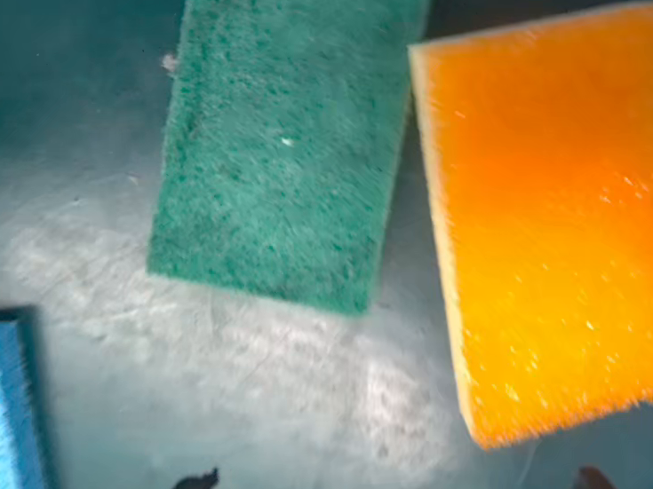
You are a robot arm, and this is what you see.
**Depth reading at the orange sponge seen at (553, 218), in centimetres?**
17.0

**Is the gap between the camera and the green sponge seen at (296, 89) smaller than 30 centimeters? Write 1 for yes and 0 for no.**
1

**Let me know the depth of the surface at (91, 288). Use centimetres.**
21.3

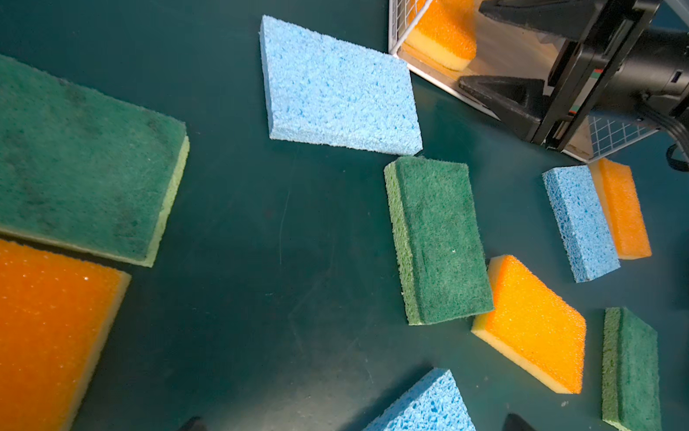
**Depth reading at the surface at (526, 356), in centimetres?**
21.9

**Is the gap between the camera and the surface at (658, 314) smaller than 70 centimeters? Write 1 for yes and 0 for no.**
1

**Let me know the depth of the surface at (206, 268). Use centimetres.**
16.2

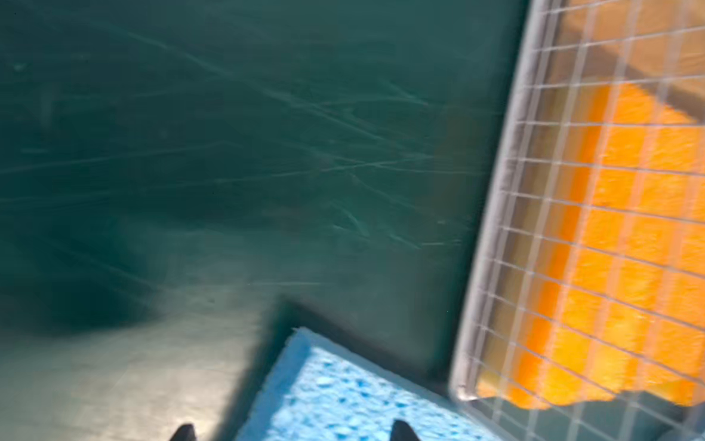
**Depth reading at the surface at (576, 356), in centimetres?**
17.2

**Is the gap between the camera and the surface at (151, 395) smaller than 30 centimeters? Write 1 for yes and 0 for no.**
1

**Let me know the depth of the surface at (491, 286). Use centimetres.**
17.1

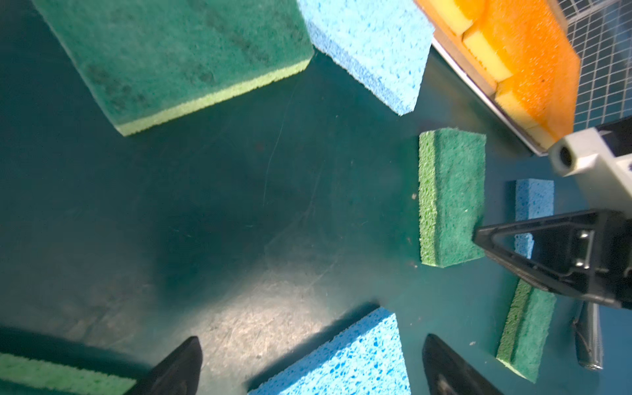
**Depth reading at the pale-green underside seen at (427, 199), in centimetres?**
19.9

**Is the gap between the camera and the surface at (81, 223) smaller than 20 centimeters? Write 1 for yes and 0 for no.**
1

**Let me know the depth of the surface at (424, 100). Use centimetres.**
20.6

